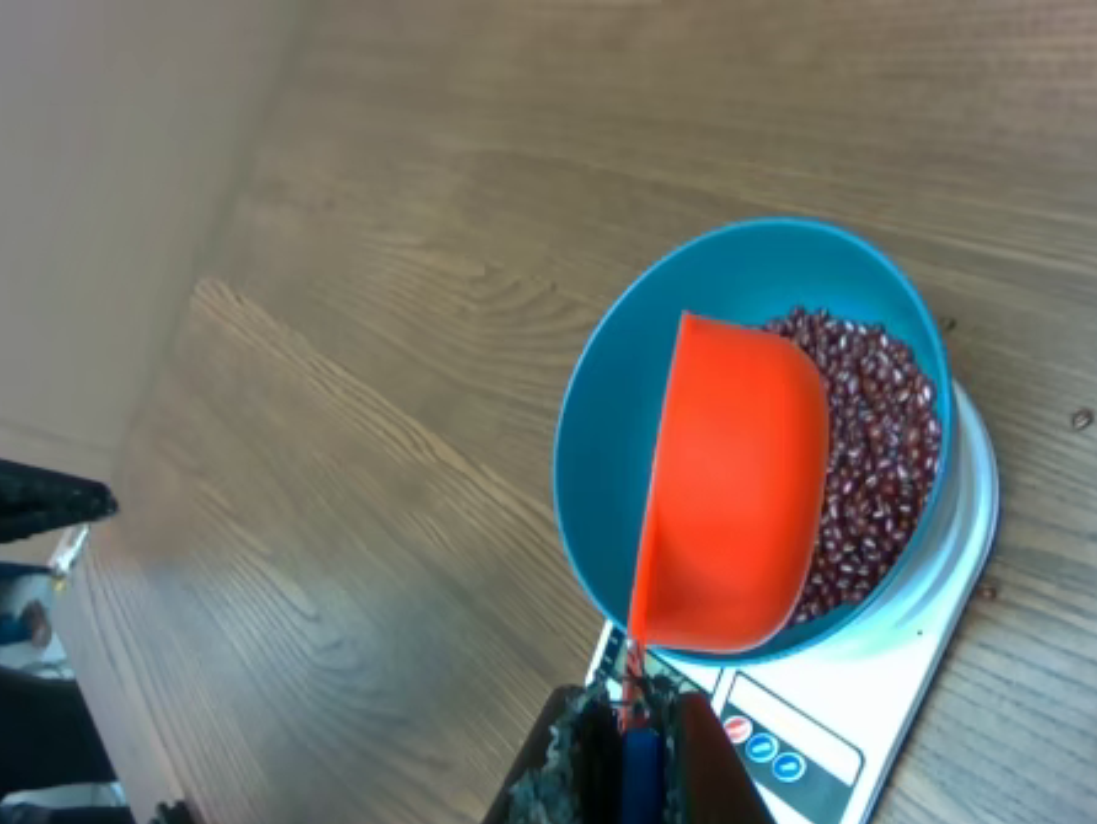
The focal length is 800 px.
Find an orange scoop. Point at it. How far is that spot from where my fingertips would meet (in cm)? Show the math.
Where the fingertips would meet: pixel (653, 732), depth ≈ 9.5 cm
Orange scoop: pixel (729, 530), depth ≈ 12.5 cm
Ahead = object depth − fingertip depth = 12.5 − 9.5 = 3.0 cm
Right of the fingertips ≈ 1.2 cm
Down from the fingertips ≈ -2.1 cm
Distance = √(ahead² + right² + down²) = √(3.0² + 1.2² + (-2.1)²) = 3.9 cm
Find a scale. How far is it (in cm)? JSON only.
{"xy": [817, 734], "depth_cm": 32.8}
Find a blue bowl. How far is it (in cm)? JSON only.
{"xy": [768, 266], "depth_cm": 32.5}
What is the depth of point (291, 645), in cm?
59.7
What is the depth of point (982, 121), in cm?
37.5
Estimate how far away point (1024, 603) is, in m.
0.315
